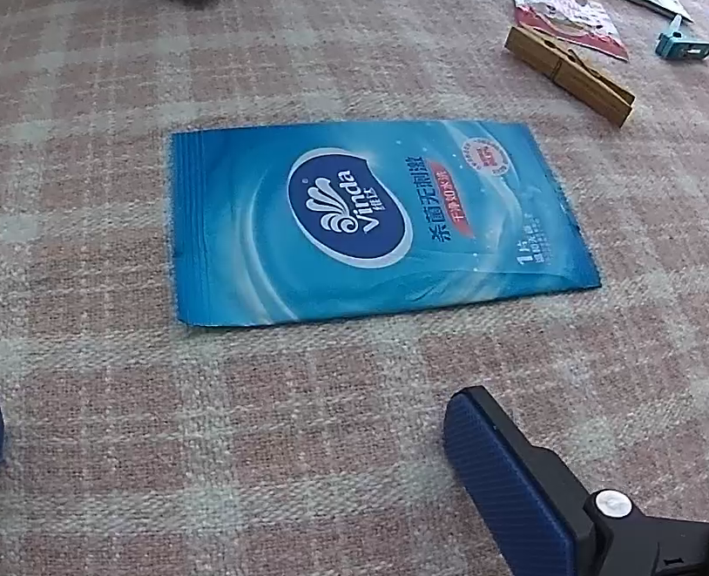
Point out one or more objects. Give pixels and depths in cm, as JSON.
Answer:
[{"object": "wooden clothespin", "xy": [569, 73], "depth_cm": 19.4}, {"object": "flat blue wet-wipe sachet", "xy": [371, 219], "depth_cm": 14.5}]

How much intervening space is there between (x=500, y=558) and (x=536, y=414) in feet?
0.12

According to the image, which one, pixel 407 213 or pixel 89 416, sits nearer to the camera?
pixel 89 416

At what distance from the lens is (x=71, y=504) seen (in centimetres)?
9.7

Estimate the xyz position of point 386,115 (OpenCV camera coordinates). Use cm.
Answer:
(1.2, -5.6, 17.2)

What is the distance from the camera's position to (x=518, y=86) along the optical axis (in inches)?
7.66

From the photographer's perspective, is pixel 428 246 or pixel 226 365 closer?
pixel 226 365

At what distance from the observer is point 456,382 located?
0.424 feet

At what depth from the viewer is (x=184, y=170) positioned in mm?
144

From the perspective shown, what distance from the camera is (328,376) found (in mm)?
124

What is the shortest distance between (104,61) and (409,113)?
0.11 meters

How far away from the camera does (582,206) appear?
0.551 feet

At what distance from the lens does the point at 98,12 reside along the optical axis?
0.588 feet

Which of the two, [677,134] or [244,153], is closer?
[244,153]

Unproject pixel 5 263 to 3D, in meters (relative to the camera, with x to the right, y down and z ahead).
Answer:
(-0.092, -0.005, 0.120)

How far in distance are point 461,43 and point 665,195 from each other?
0.10 m

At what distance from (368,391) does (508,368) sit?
38 millimetres

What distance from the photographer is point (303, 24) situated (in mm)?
191
